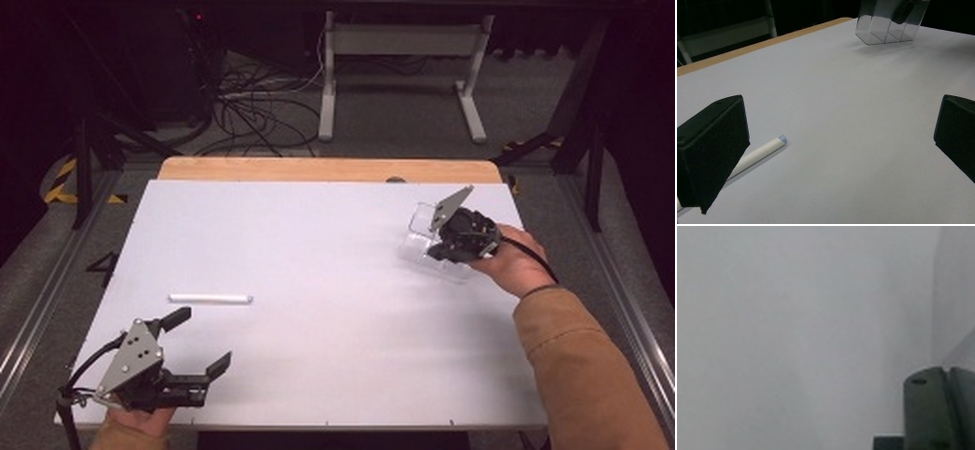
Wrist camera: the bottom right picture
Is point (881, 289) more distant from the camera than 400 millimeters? No.
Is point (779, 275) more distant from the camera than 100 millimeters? Yes.
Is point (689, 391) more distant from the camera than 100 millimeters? Yes.
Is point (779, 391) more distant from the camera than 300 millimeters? No.
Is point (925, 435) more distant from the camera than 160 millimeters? No.
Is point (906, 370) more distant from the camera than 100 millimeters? Yes.
